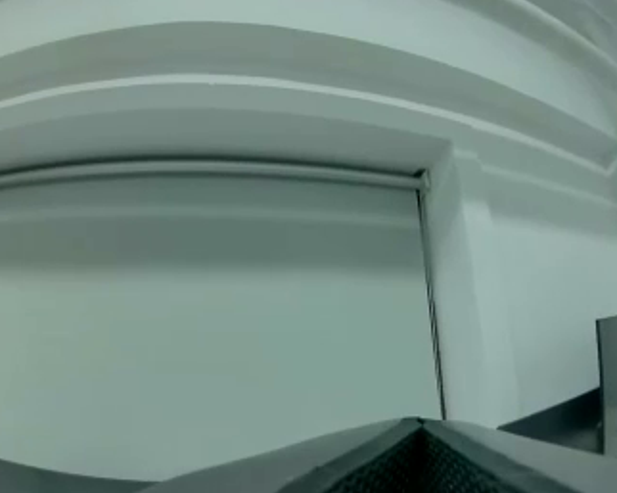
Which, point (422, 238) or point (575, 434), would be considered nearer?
point (575, 434)

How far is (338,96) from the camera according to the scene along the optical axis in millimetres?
798

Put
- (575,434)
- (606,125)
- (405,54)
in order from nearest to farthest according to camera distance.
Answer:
(575,434), (405,54), (606,125)

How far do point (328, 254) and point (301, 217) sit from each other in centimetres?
13.9

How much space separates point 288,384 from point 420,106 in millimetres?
920

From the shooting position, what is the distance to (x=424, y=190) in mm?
953

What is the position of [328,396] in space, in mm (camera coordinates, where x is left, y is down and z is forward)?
(-34, 400, 734)

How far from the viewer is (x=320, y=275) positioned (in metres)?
0.849

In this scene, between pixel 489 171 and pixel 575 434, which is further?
pixel 489 171

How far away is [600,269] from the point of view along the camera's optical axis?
27.72 inches

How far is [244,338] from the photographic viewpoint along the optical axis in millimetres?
781

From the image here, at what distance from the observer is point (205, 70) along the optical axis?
0.833 metres

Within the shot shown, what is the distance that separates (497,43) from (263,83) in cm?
90.1

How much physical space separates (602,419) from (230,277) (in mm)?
954

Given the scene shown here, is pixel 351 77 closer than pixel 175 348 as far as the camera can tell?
No

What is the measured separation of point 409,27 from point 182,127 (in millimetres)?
741

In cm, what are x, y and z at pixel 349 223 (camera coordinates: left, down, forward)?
(-12.5, -7.3, 91.1)

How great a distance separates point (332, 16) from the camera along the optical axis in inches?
30.67

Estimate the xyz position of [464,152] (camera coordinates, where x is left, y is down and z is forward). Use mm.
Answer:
(-458, -307, 787)

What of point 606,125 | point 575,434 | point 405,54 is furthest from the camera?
point 606,125

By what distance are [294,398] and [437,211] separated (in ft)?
2.313

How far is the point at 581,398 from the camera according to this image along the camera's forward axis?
466mm

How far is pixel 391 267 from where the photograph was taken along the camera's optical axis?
34.21 inches
